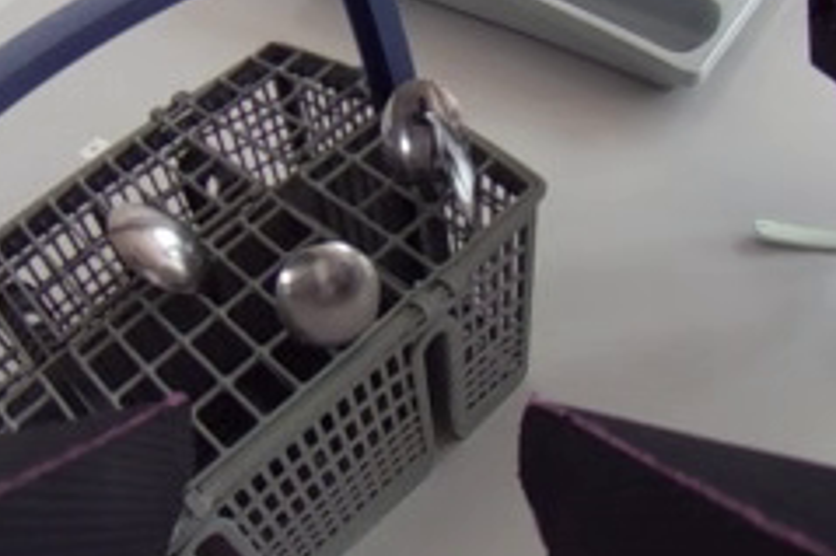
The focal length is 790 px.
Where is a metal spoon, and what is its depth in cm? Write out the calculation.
Position in the image: (155, 243)
Opposite edges: (107, 222), (204, 270)
Size in the image = √((204 - 107)² + (270 - 222)²) = 108 px
True size ≈ 3.3 cm
Distance = focal length · true size / size in the image = 790 · 3.3 / 108 = 24.1 cm
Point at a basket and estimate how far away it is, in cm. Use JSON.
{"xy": [36, 337], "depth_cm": 24.7}
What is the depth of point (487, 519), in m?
0.303
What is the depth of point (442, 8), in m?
0.552
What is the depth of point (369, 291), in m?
0.210
